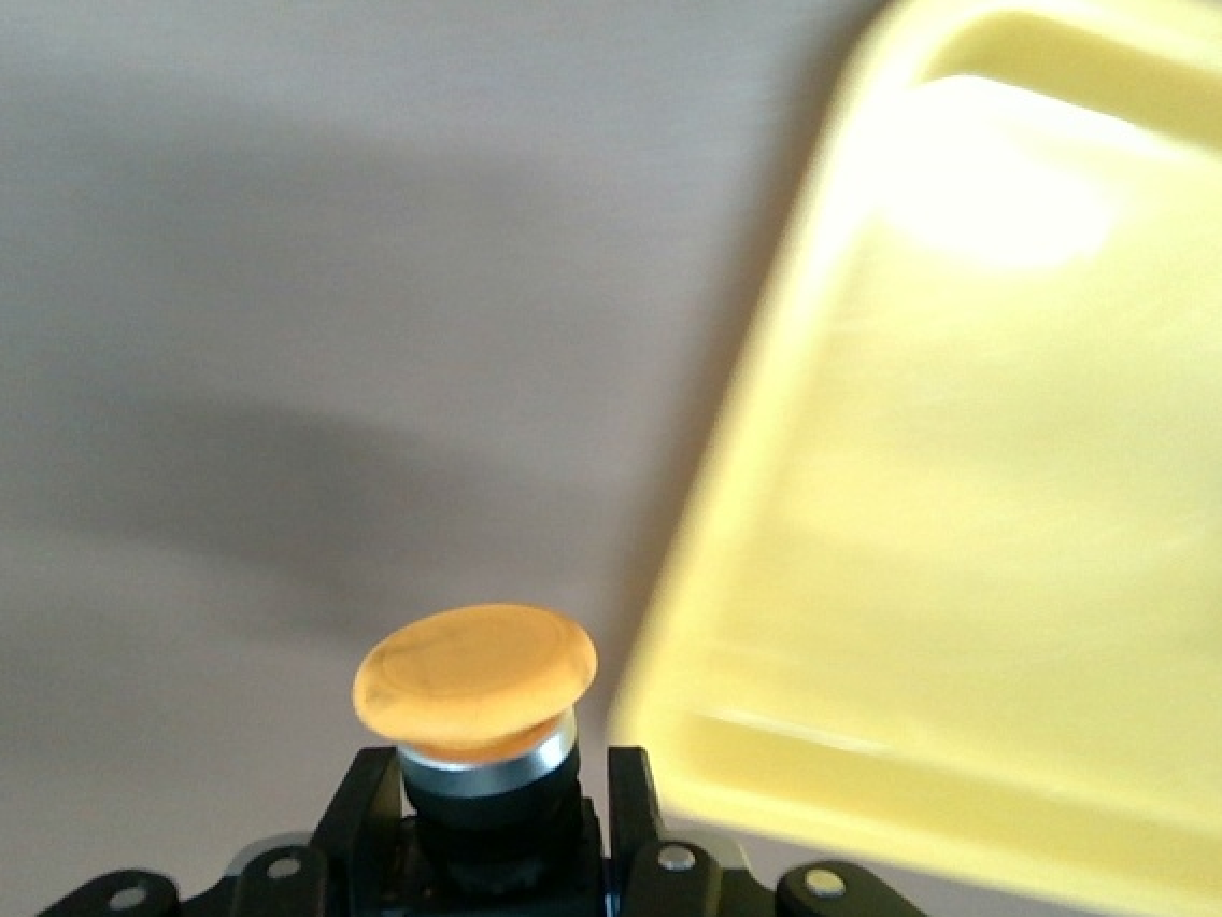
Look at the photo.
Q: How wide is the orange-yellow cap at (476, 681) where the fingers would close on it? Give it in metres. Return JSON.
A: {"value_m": 0.036}
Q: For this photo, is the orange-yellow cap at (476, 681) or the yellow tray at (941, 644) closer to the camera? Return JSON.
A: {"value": "orange-yellow cap"}
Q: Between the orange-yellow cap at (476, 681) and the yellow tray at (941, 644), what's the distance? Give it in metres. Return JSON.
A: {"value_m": 0.220}
